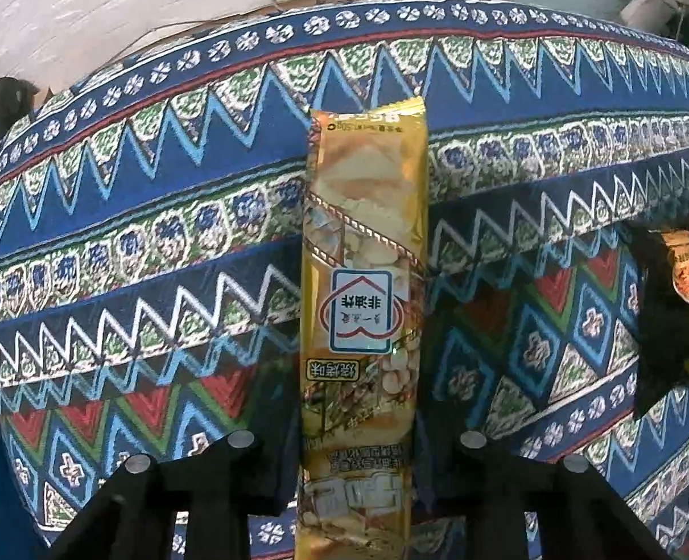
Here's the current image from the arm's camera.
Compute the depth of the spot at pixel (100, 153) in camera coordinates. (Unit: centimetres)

Estimated at 12.6 centimetres.

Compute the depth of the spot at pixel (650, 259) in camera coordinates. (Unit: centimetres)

Estimated at 13.3 centimetres.

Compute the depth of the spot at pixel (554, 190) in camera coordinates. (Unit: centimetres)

Estimated at 14.0 centimetres.

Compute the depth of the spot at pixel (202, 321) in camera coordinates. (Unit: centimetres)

Estimated at 12.6 centimetres.

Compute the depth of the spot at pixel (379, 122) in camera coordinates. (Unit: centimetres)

Estimated at 10.4 centimetres.

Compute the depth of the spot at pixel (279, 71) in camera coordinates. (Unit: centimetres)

Estimated at 12.9 centimetres.

